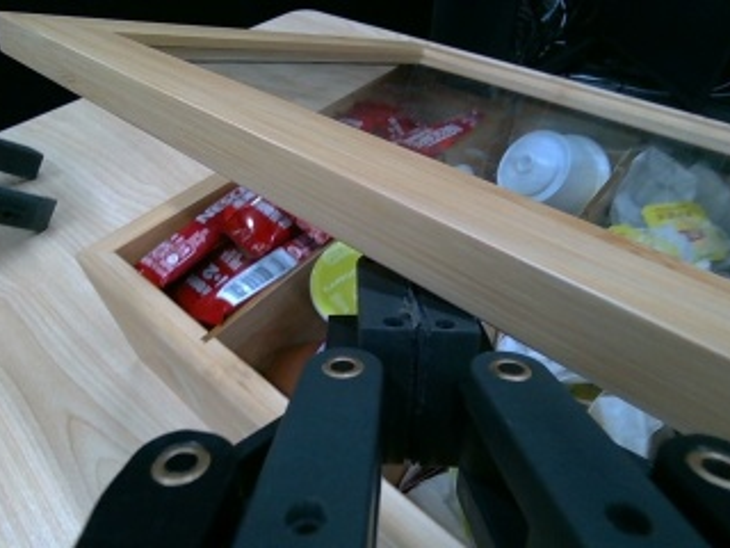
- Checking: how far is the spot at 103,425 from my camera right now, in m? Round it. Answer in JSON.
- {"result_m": 0.23}
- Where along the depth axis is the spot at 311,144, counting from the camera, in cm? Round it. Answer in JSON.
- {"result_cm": 11}
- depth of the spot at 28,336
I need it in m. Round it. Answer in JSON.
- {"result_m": 0.27}
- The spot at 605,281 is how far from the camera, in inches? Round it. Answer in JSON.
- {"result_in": 3}
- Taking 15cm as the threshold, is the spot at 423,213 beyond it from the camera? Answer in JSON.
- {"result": false}
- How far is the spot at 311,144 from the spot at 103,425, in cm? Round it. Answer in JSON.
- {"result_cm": 19}
